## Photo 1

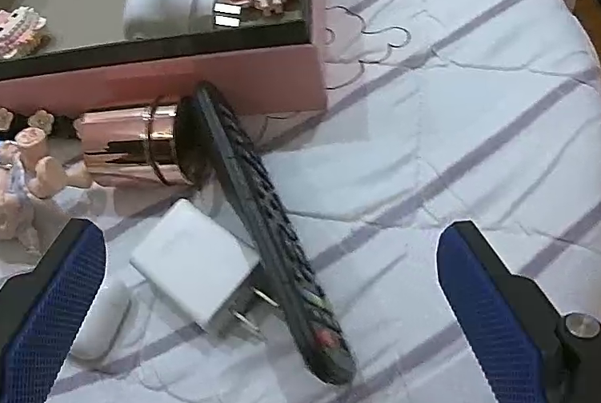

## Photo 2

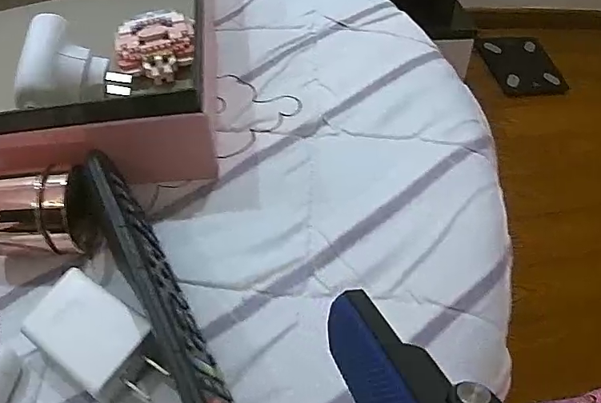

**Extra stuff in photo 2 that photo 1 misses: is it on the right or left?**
right

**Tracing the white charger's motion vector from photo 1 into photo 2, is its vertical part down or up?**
down

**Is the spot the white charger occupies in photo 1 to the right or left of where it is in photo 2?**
right

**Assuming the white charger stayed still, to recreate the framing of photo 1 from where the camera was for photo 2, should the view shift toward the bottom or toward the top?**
toward the bottom

